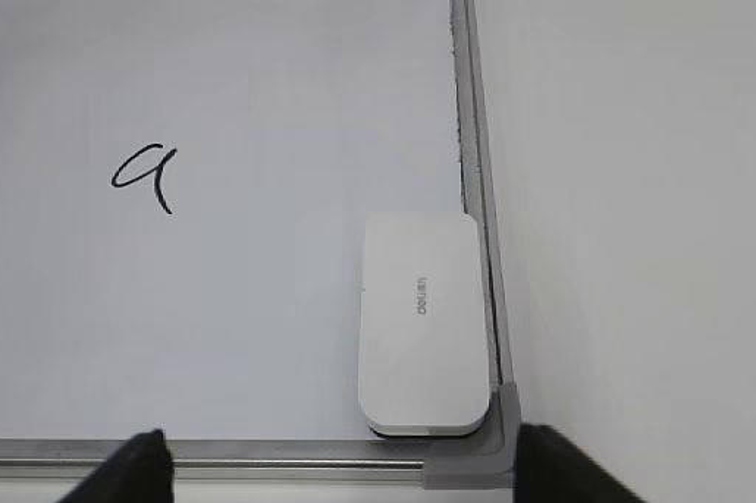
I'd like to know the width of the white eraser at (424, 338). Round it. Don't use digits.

two inches

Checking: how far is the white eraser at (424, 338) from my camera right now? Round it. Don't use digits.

thirteen inches

